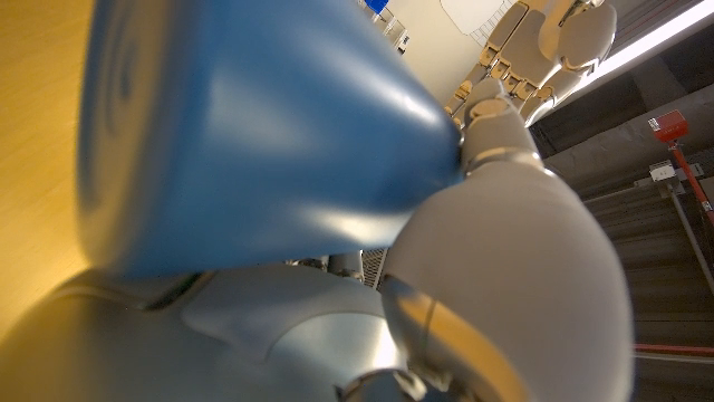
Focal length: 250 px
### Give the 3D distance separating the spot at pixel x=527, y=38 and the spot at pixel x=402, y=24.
I'd say 3949mm.

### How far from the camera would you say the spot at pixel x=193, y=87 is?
Close to 57mm.

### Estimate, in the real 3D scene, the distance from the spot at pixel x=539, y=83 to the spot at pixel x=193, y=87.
Close to 347mm.

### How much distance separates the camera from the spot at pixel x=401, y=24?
It's about 3522mm away.

